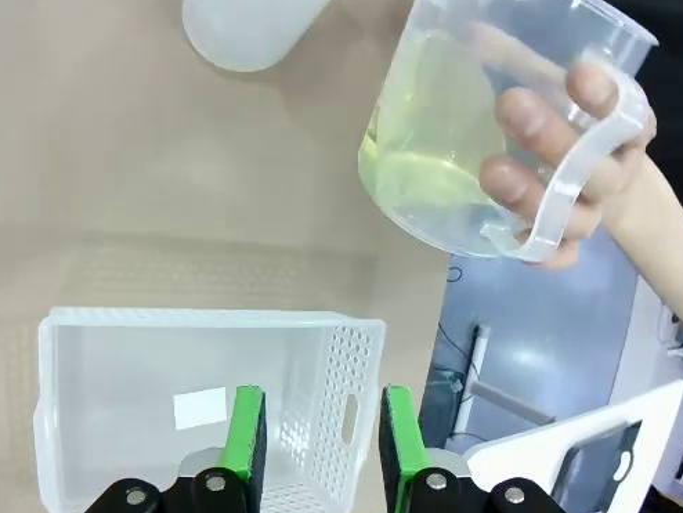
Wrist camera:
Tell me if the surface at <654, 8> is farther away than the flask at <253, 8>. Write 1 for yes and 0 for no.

1

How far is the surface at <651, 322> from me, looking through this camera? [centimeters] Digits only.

323.1

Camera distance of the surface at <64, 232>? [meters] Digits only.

0.348

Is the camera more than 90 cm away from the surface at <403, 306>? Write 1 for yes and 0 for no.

0

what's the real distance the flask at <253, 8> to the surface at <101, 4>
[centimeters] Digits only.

13.2

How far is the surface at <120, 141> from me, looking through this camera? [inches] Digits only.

14.3

